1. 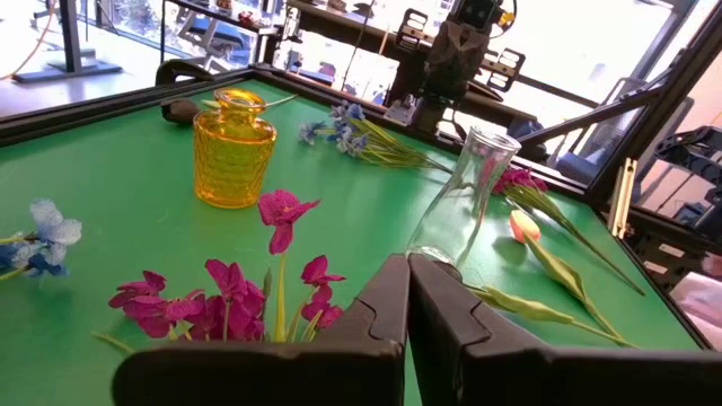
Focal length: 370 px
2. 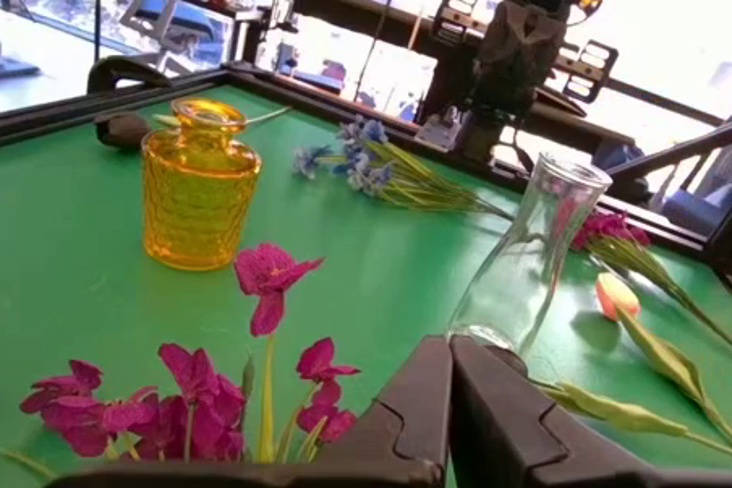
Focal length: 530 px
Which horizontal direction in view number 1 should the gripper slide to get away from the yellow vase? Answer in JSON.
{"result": "right"}
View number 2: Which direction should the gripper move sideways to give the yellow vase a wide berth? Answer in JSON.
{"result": "right"}
